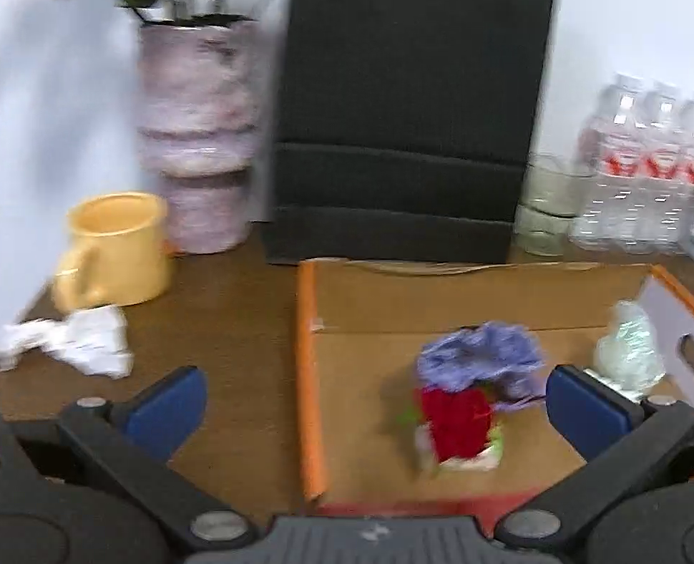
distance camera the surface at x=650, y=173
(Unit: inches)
From the viewpoint of this photo, the surface at x=650, y=173 is 22.6 inches away.
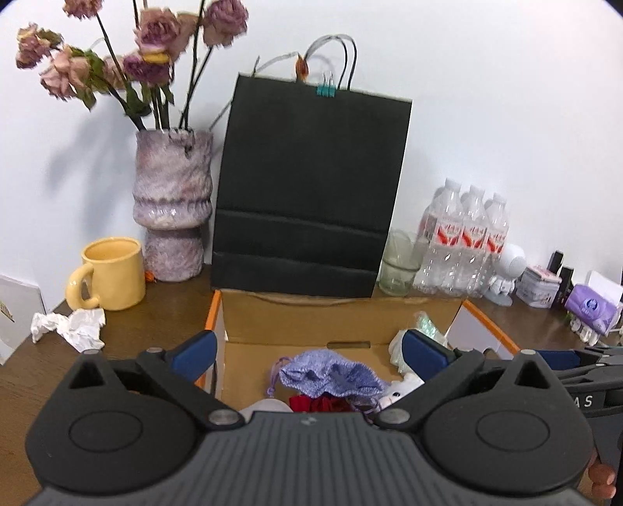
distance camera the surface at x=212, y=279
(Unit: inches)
From the viewpoint of this photo, the surface at x=212, y=279 is 16.9 inches away.
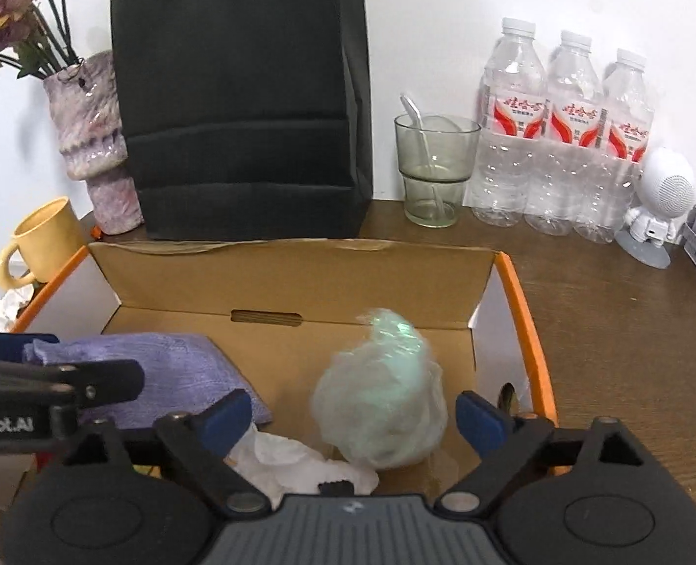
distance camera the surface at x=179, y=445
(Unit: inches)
From the viewpoint of this photo, the surface at x=179, y=445 is 2.8 inches away.
